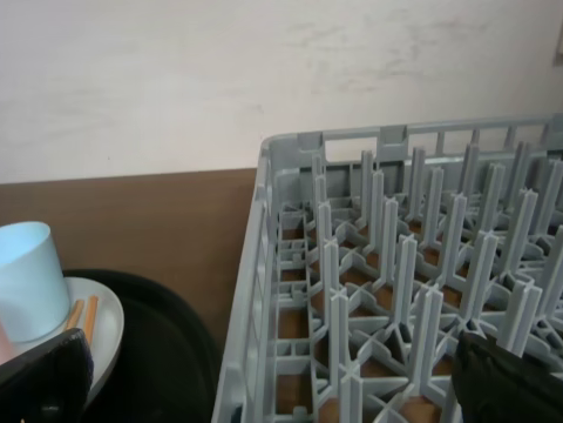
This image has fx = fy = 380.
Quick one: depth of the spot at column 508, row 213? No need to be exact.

About 410 mm.

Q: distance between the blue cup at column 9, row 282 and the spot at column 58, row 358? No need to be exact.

About 256 mm.

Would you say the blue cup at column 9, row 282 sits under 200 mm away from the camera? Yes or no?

No.

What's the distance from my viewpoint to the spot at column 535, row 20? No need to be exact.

About 525 mm.

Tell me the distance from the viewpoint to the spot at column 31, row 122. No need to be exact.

About 611 mm.

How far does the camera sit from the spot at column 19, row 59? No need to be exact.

About 562 mm.

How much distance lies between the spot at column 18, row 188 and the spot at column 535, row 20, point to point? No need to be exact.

About 848 mm.

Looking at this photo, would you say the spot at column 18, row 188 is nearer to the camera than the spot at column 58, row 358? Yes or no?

No.

